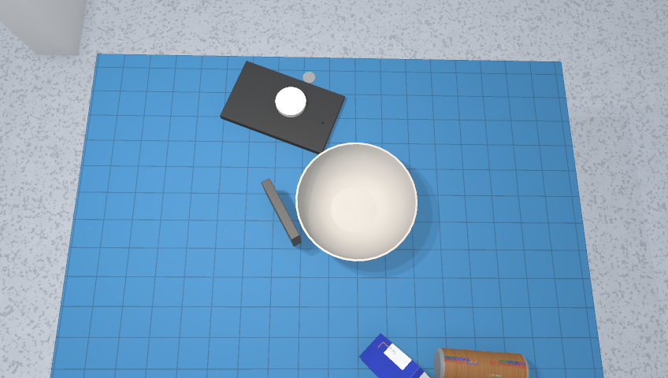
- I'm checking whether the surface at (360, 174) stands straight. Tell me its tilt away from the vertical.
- approximately 51°
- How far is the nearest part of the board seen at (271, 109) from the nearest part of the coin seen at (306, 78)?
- approximately 0.5 centimetres
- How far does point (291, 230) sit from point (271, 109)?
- approximately 24.2 centimetres
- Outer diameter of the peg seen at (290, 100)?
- approximately 5.4 centimetres
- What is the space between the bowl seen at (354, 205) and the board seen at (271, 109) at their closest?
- approximately 3.7 centimetres
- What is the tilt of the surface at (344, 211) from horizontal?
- approximately 0°
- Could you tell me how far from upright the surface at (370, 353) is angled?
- approximately 33°
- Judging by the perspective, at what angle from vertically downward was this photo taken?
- approximately 15°
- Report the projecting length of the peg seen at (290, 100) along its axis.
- approximately 1.0 centimetres
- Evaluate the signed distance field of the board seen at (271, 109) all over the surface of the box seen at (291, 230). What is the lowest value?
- approximately 8.9 centimetres
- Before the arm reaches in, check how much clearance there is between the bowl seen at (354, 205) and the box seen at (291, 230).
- approximately 0.9 centimetres
